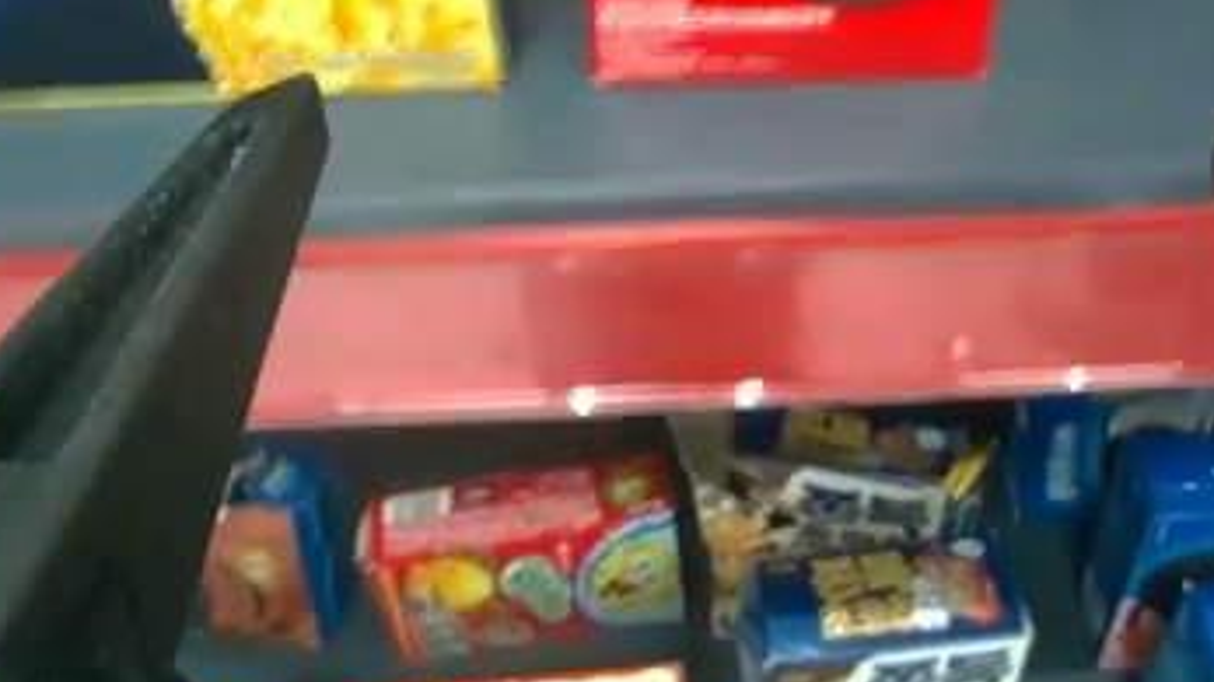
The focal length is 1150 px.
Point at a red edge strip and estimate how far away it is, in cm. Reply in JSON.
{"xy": [645, 316], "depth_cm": 26.0}
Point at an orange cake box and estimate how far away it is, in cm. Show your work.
Position in the image: (519, 557)
Endpoints: (367, 578), (672, 537)
Size in the image = √((672 − 367)² + (578 − 537)²) = 308 px
True size ≈ 15.6 cm
Depth = focal length × true size ÷ size in the image = 1150 × 15.6 ÷ 308 = 58.2 cm
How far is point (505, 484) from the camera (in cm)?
59.5
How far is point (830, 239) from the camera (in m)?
0.254
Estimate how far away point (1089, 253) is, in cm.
25.8
